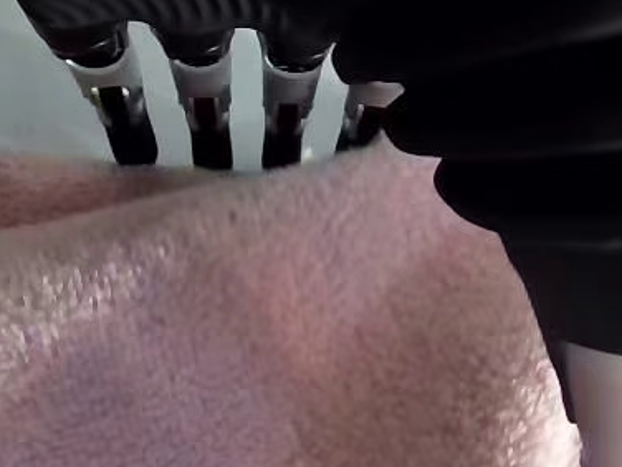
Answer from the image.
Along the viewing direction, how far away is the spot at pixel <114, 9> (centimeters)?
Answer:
That's 8.4 cm.
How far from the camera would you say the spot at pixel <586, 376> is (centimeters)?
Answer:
The camera is 8.7 cm from the spot at pixel <586, 376>.
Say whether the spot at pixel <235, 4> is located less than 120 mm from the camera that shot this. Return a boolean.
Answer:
True
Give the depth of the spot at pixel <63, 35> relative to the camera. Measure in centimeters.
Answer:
I'd estimate 9.6 cm.
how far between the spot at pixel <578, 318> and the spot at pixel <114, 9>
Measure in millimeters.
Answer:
Straight line: 89 mm.
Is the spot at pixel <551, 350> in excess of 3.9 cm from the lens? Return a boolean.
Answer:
True
